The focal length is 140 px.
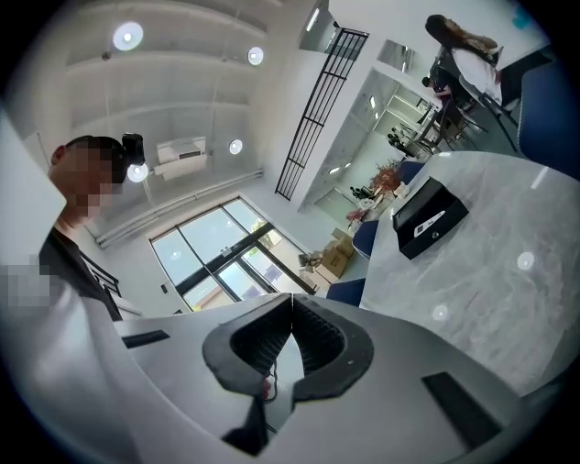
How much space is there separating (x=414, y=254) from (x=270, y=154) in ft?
17.127

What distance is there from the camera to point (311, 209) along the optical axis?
5.271 meters

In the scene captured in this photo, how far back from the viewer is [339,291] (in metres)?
0.611

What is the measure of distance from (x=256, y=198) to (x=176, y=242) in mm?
2939

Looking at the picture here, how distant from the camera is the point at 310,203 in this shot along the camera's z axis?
547.4cm

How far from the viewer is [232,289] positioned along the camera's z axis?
316.9 cm

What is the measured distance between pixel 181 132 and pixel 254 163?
2880 millimetres

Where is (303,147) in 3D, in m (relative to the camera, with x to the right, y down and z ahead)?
(0.422, -2.621, 3.870)

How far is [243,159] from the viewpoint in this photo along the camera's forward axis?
197.64 inches

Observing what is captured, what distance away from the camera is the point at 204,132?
3.218 metres

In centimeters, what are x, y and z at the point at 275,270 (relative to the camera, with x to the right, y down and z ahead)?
(-40.9, 108.9, 379.9)

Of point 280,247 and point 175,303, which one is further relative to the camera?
point 280,247

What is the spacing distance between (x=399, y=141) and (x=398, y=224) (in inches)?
208.98

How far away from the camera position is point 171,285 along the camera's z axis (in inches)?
100.01

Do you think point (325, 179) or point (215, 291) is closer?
point (215, 291)

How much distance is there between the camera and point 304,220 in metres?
4.852

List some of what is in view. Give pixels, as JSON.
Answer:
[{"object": "box", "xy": [439, 201]}]

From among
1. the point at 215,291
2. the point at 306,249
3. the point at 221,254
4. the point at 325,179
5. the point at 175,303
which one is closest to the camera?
the point at 175,303
